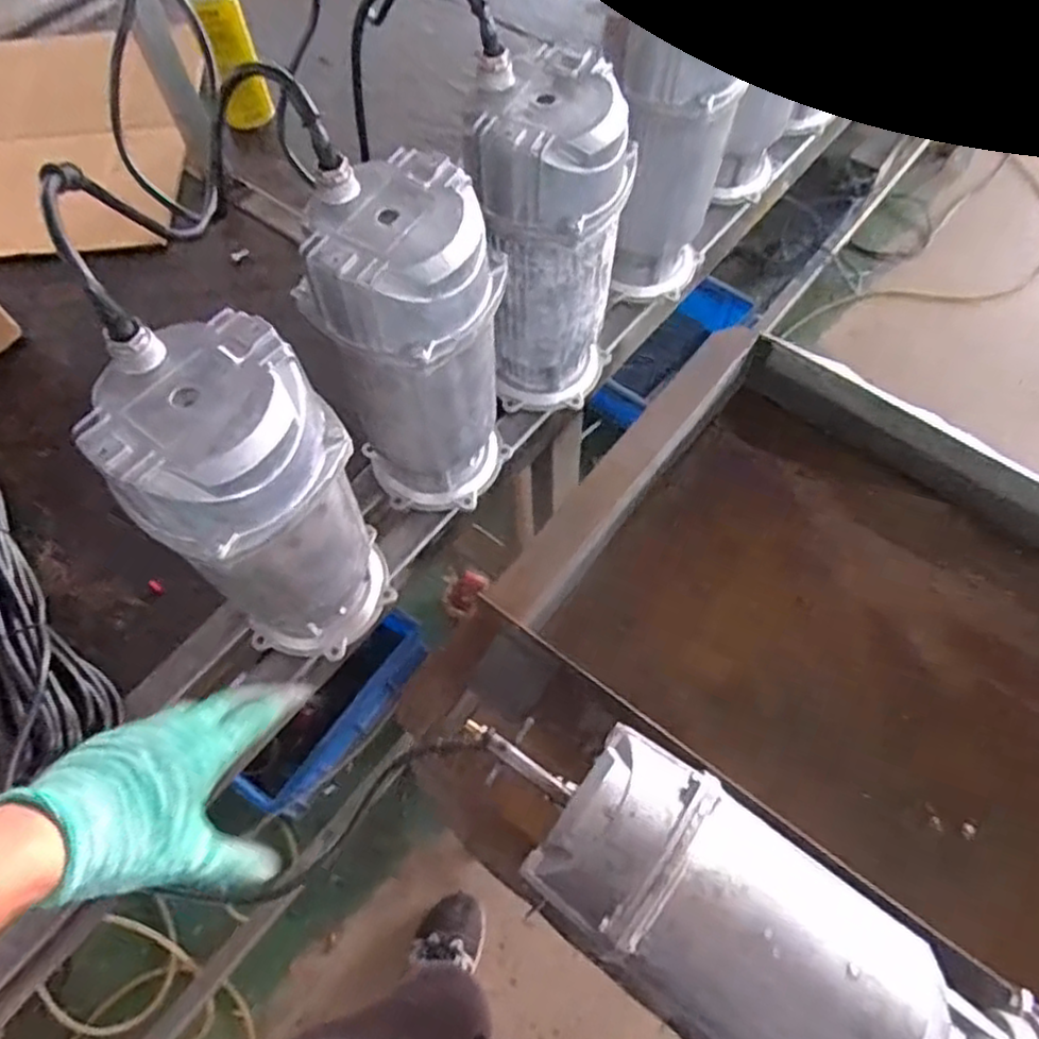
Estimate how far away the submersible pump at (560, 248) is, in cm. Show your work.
Edges: (525, 53), (579, 404)
Actual size ≈ 31.0 cm
Apparent size = sqrt((579 - 525)^2 + (404 - 53)^2) = 355 px
Focal length ≈ 740 px
Depth = focal length * actual size / apparent size = 740 * 31.0 / 355 = 64.6 cm
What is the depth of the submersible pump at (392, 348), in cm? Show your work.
Edges: (342, 169), (470, 507)
Actual size ≈ 29.1 cm
Apparent size = sqrt((470 - 342)^2 + (507 - 169)^2) = 361 px
Depth = focal length * actual size / apparent size = 740 * 29.1 / 361 = 59.7 cm
